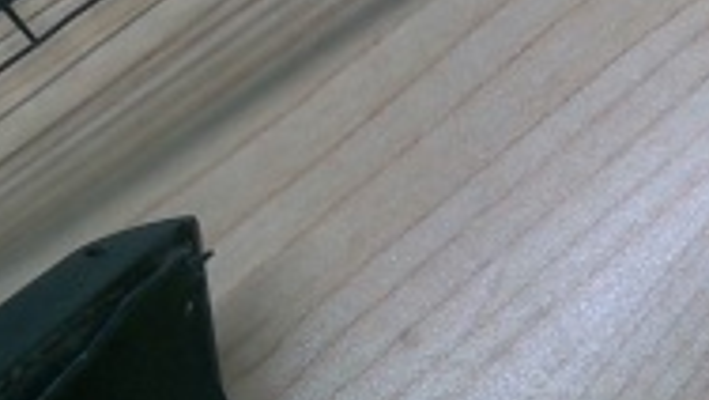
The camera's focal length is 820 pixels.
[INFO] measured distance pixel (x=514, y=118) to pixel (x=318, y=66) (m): 0.029
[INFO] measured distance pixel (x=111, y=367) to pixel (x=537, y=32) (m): 0.074
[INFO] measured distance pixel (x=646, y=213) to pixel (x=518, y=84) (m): 0.026
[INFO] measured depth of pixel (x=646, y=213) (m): 0.101
